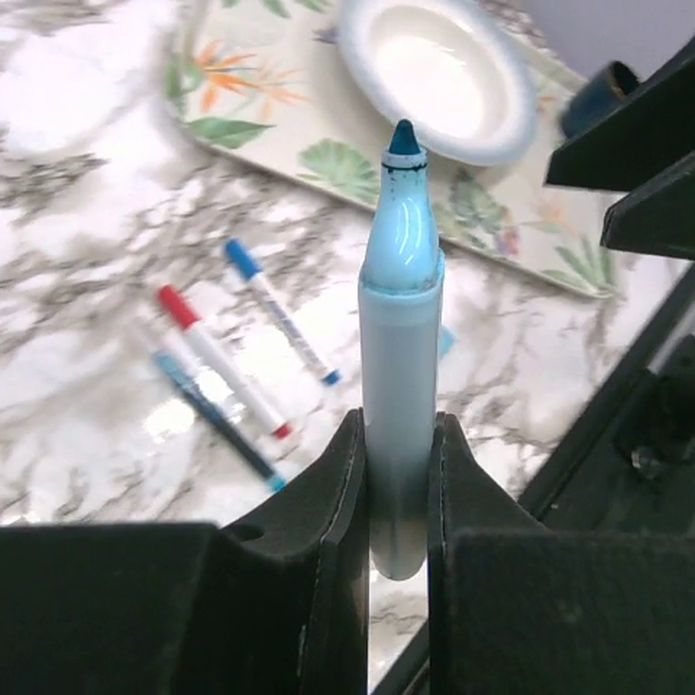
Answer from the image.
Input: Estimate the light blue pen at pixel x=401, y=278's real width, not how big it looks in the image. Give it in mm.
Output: 14 millimeters.
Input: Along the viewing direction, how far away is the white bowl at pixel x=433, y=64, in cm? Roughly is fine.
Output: 55 centimeters.
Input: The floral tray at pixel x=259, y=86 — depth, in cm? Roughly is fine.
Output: 45 centimeters.
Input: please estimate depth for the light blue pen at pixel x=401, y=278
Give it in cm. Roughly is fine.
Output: 9 centimeters.
